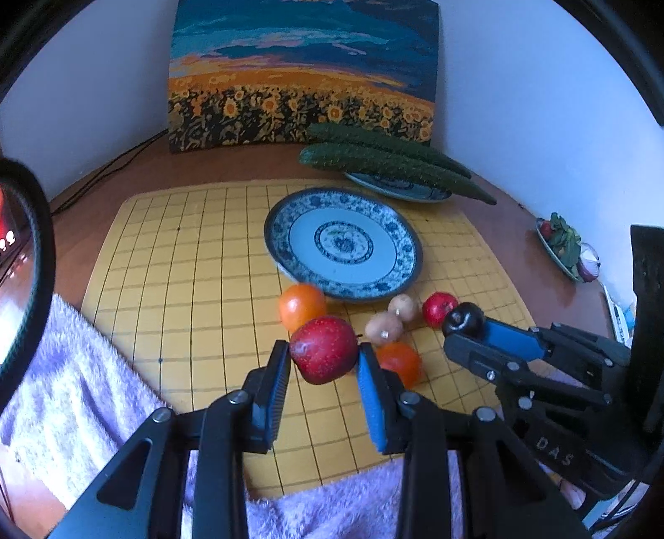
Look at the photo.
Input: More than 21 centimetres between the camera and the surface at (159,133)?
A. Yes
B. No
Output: A
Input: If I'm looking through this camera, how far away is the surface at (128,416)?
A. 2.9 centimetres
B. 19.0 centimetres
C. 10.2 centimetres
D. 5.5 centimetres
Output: C
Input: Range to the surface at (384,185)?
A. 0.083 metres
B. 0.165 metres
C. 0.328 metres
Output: C
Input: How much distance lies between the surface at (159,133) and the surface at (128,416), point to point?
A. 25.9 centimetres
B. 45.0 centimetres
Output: B
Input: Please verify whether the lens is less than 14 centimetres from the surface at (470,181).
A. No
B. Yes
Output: A
